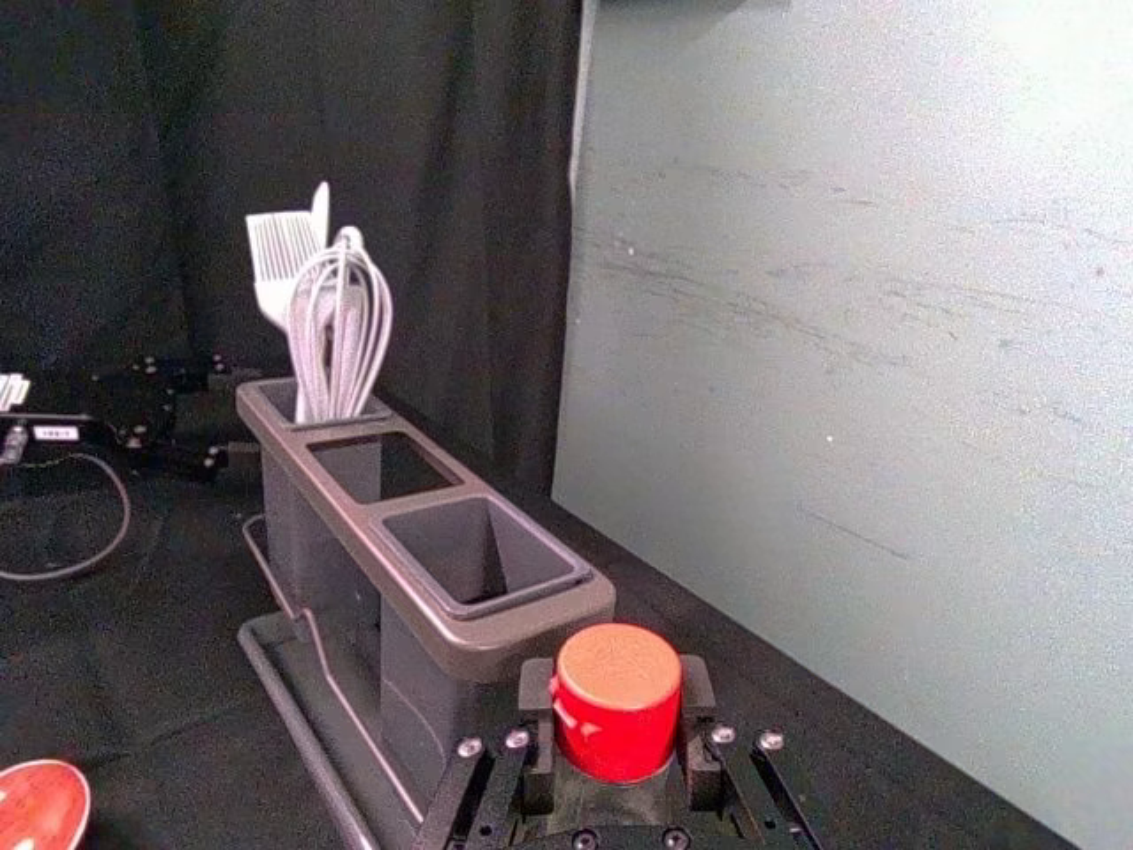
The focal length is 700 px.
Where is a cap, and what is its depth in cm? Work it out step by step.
Location: (618, 700)
Endpoints: (616, 624), (616, 783)
Size in pixels = 783 - 624 = 159 px
Real size: about 3.1 cm
Depth = focal length * real size / size in pixels = 700 * 3.1 / 159 = 13.6 cm
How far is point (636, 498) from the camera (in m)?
0.964
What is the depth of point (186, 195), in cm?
77.1
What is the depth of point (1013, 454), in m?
0.596
